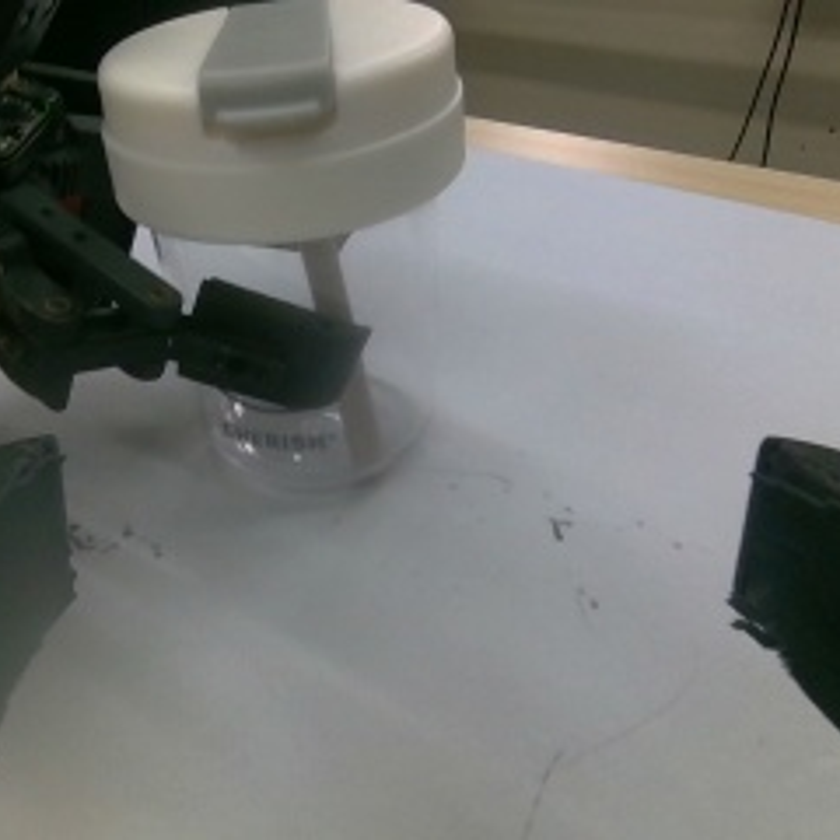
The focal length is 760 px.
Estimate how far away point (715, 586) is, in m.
0.183
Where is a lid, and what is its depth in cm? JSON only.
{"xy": [285, 103], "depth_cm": 13.6}
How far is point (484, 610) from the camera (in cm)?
18.3
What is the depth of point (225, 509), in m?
0.215
